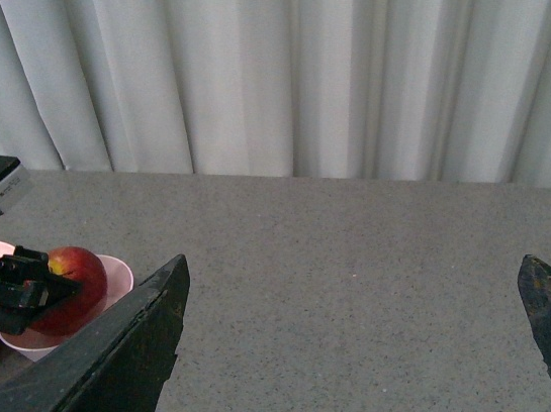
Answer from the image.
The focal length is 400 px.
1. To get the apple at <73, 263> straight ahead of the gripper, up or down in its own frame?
You'd move down.
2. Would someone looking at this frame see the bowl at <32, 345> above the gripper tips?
No.
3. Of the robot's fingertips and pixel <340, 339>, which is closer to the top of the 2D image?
The robot's fingertips are nearer the top of the 2D image than pixel <340, 339>.
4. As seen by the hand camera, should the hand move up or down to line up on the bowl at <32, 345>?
Go down to aim at the bowl at <32, 345>.
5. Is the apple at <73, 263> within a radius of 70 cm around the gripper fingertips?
yes
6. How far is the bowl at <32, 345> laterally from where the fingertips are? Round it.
28 cm to the left, roughly.
